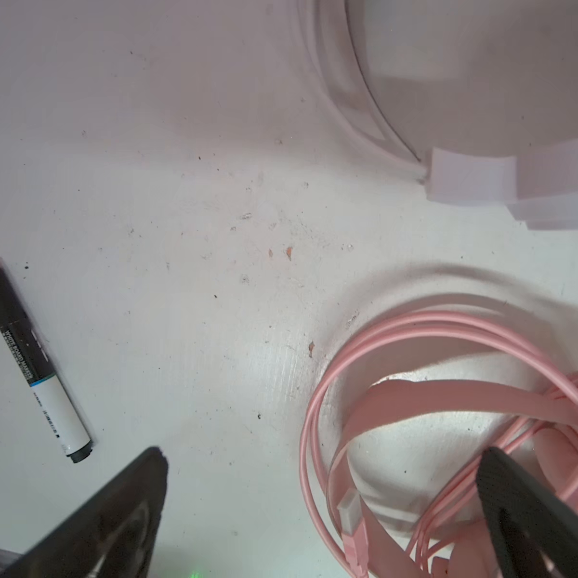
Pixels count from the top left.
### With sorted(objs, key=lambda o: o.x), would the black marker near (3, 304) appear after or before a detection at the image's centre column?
before

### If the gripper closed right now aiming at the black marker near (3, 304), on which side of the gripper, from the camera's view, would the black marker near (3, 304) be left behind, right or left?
left

